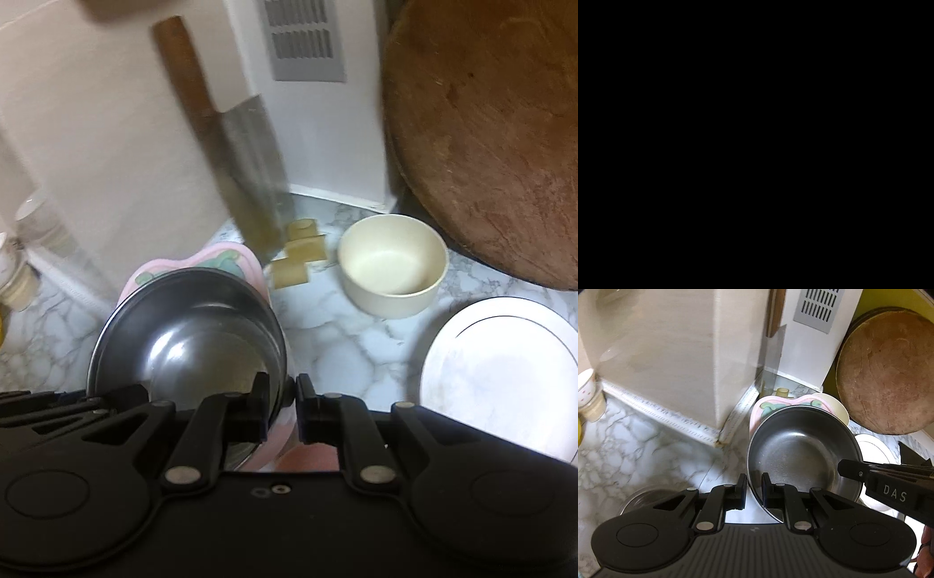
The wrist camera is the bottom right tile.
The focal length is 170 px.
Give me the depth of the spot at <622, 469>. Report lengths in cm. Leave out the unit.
26.0

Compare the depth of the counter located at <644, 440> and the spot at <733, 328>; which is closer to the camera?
spot at <733, 328>

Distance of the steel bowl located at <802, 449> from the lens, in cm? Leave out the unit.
18.0

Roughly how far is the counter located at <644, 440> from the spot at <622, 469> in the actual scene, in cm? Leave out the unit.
8.2

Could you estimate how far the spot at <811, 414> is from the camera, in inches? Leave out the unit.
6.5

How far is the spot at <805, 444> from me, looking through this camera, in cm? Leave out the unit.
18.2

